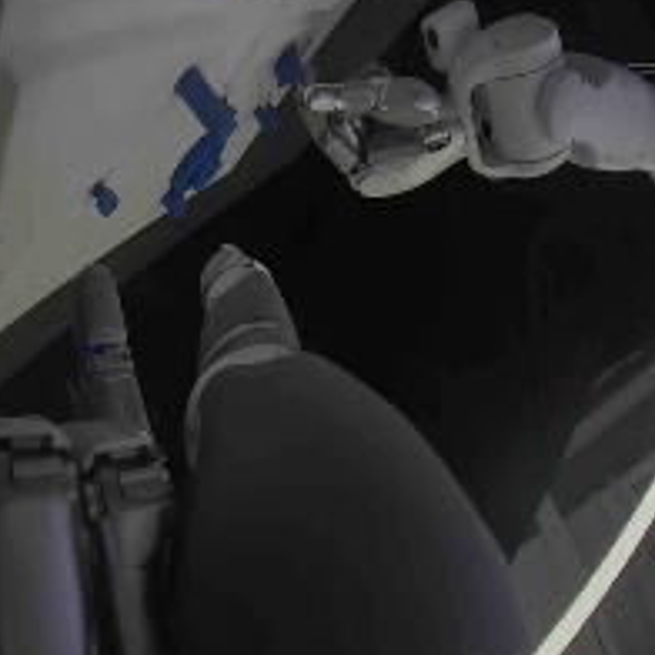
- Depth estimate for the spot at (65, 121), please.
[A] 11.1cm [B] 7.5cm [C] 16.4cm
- [C] 16.4cm
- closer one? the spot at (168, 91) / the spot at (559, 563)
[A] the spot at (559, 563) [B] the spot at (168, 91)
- [B] the spot at (168, 91)
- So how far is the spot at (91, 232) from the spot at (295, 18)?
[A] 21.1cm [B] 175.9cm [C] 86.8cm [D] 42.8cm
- [A] 21.1cm
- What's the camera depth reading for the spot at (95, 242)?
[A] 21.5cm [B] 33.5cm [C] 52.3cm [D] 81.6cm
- [B] 33.5cm
